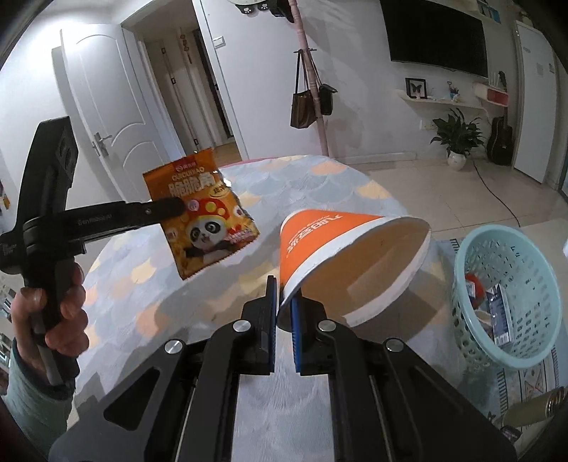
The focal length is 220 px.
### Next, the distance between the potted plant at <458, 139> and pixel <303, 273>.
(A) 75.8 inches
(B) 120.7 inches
(A) 75.8 inches

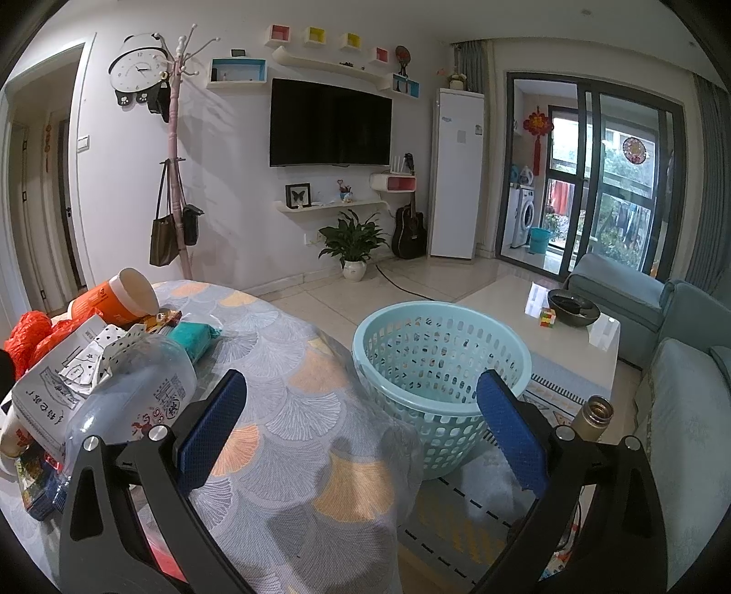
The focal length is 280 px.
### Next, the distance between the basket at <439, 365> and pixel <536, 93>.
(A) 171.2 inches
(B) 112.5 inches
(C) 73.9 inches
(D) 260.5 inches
(A) 171.2 inches

